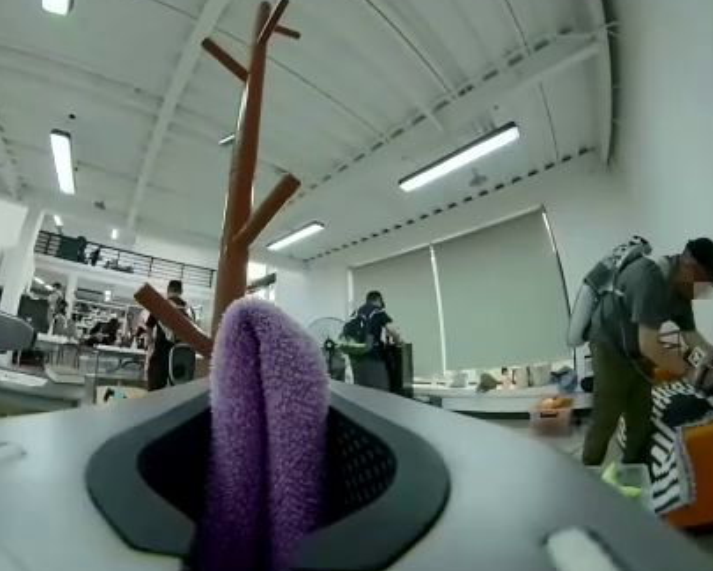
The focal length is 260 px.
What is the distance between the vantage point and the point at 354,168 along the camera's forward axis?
2652mm

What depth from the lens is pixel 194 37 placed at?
94.2 cm

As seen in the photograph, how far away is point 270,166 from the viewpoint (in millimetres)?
2512

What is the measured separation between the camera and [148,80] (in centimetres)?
120.1

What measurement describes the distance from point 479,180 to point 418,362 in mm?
2644

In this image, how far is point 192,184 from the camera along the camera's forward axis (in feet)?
8.442

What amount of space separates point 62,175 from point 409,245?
4706 millimetres

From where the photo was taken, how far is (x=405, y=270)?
438.2 centimetres

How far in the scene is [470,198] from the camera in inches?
142.88

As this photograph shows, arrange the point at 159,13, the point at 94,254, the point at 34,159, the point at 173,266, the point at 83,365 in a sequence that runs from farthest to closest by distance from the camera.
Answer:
the point at 173,266
the point at 94,254
the point at 83,365
the point at 34,159
the point at 159,13

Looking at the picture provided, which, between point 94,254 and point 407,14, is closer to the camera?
point 407,14

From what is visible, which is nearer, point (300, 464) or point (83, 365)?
point (300, 464)

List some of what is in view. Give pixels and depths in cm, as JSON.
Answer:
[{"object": "coat rack", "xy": [242, 196], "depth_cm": 25.7}, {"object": "purple cloth", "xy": [266, 372], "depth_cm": 7.7}]

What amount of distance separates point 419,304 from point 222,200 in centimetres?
322.4

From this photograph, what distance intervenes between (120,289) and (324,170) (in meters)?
4.105

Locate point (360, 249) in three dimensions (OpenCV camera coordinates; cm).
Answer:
(7.4, -63.7, 479.8)

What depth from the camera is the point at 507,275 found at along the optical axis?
3.497 meters

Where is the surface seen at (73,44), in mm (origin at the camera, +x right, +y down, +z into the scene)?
(-1786, -1628, 661)
